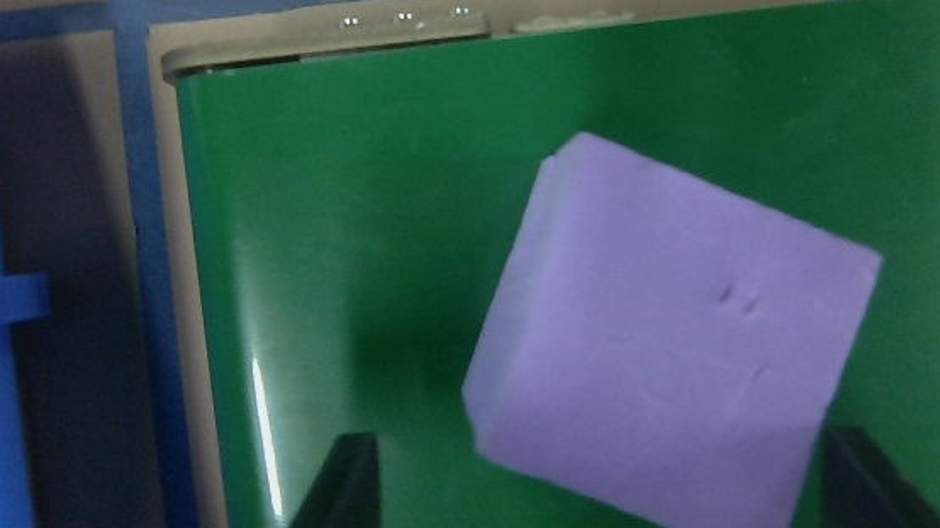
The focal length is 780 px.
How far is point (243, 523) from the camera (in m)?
0.184
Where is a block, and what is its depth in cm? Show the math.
Pixel: (674, 369)
Opposite edges: (604, 503), (727, 193)
Apparent span = √((727 - 604)² + (503 - 193)²) = 334 px
Actual span ≈ 6.1 cm
Depth = focal length × actual span / apparent span = 780 × 6.1 / 334 = 14.2 cm
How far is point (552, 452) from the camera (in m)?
0.141
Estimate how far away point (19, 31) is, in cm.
25.1
